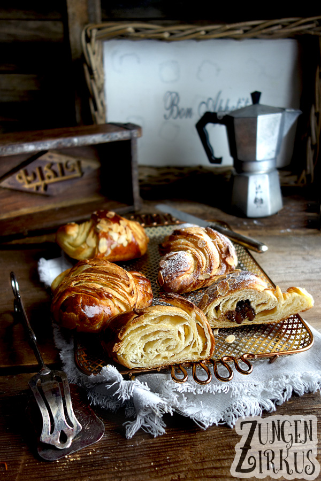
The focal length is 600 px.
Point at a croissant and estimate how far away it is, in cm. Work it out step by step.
Pixel: (251, 301)
Edge pixels: (199, 302), (313, 301)
Span in the image = √((313 − 199)² + (302 − 301)²) = 114 px
True span ≈ 12.5 cm
Distance = focal length × true span ÷ span in the image = 600 × 12.5 ÷ 114 = 65.8 cm
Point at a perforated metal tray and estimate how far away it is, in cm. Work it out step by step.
Pixel: (223, 351)
Edge pixels: (79, 333), (312, 336)
Span in the image = √((312 − 79)² + (336 − 333)²) = 233 px
True span ≈ 25.2 cm
Distance = focal length × true span ÷ span in the image = 600 × 25.2 ÷ 233 = 64.9 cm
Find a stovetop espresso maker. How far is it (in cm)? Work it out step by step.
Pixel: (252, 154)
Edge pixels: (251, 94), (258, 216)
Span in the image = √((258 − 251)² + (216 − 94)²) = 122 px
True span ≈ 20.5 cm
Distance = focal length × true span ÷ span in the image = 600 × 20.5 ÷ 122 = 100.8 cm
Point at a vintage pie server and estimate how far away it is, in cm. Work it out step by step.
Pixel: (56, 403)
Edge pixels: (10, 275), (76, 450)
Span in the image = √((76 − 10)² + (450 − 275)²) = 187 px
True span ≈ 17.8 cm
Distance = focal length × true span ÷ span in the image = 600 × 17.8 ÷ 187 = 57.1 cm
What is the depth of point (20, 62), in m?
1.151
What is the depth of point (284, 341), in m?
0.648
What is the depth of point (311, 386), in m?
0.614
